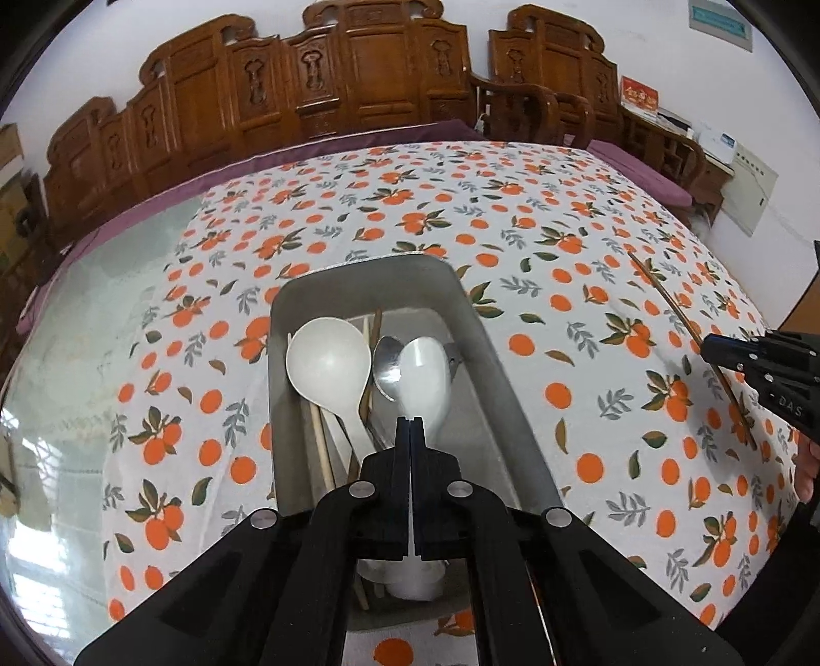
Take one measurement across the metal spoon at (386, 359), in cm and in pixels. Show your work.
Real size ≈ 3.9 cm
Edge pixels: (382, 394), (390, 336)
Size in pixels = √((390 − 382)² + (394 − 336)²) = 59 px
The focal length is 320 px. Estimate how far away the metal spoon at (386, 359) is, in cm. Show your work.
Depth = focal length × real size / size in pixels = 320 × 3.9 / 59 = 21.2 cm
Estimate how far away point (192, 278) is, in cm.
30.0
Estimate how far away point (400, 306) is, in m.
0.245
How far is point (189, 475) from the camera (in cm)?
17.1
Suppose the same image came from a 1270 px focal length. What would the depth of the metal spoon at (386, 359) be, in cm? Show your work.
Depth = focal length × real size / size in pixels = 1270 × 3.9 / 59 = 83.9 cm
